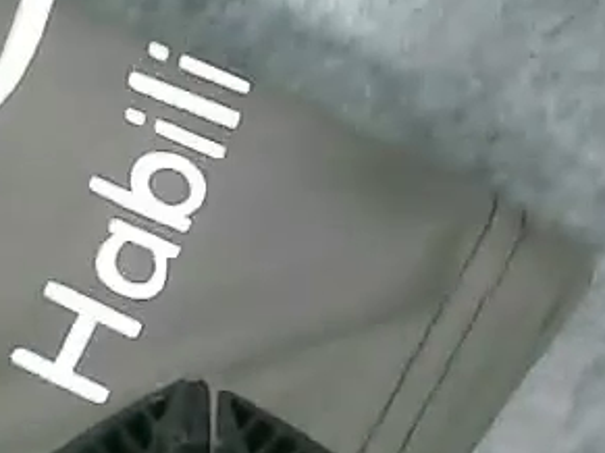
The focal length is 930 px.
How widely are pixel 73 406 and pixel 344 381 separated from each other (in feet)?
0.179

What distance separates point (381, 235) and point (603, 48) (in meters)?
0.054

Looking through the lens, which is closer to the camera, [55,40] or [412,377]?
[55,40]

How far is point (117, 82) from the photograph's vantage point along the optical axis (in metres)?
0.173

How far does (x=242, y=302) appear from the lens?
0.592ft

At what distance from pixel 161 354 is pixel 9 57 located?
0.062 metres

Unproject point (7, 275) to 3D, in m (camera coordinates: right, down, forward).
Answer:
(-0.056, 0.009, 0.176)

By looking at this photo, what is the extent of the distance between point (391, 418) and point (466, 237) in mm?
43

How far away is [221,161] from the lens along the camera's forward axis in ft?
0.581

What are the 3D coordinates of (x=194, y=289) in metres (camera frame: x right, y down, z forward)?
(-0.021, 0.012, 0.179)

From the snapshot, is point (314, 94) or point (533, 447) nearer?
point (314, 94)

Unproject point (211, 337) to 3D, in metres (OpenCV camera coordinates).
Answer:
(-0.018, 0.022, 0.181)

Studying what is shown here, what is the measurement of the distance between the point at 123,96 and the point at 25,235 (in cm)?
3.2

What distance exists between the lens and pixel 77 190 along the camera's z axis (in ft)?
0.569

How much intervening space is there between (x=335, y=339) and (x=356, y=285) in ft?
0.038

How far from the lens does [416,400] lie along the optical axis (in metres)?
0.199

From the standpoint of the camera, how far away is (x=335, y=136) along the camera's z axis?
0.182 metres

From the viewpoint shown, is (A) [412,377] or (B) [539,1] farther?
(A) [412,377]

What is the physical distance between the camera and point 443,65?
180 mm

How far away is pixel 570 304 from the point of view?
19.6 cm

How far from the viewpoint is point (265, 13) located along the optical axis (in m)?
0.175
